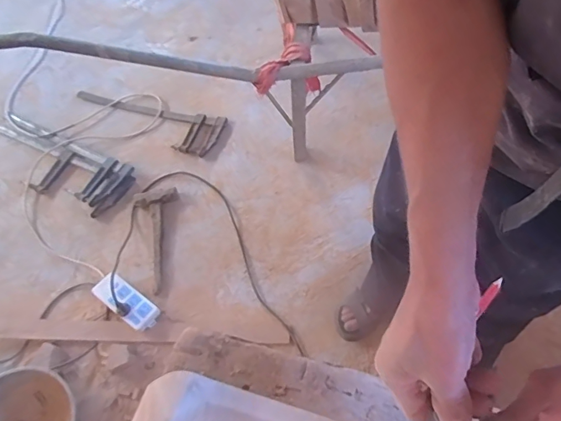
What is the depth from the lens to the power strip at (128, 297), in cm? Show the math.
Edge pixels: (100, 281), (154, 325)
Actual size across the line of sight: about 19.4 cm
Size in the image = sqrt((154 - 100)^2 + (325 - 281)^2) = 70 px
Focal length: about 420 px
Depth = focal length * actual size / size in the image = 420 * 19.4 / 70 = 116.4 cm
